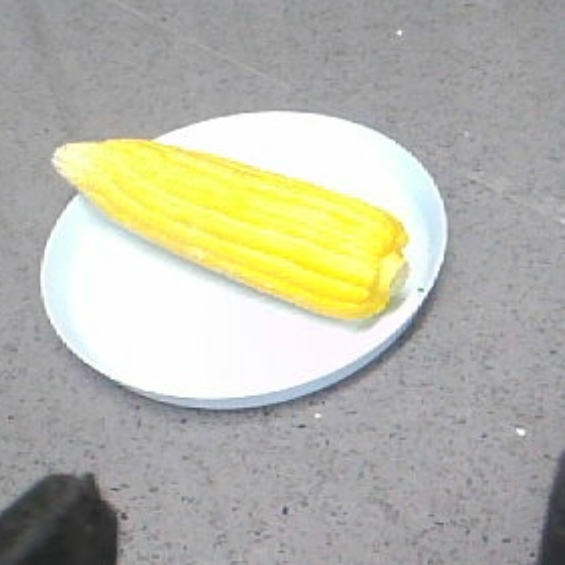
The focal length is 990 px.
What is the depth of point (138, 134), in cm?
54.1
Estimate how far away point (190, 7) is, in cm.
62.4
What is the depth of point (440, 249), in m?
0.429
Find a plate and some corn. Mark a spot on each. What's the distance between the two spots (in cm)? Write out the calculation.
Plate: pixel (174, 331), depth ~ 43.1 cm
Corn: pixel (295, 241), depth ~ 40.5 cm
Difference across the image ~ 6.5 cm
Depth difference = 43.1 - 40.5 = 2.6 cm
Distance = sqrt(difference across the image**2 + depth difference**2) = sqrt(6.5**2 + 2.6**2) = 7.0 cm
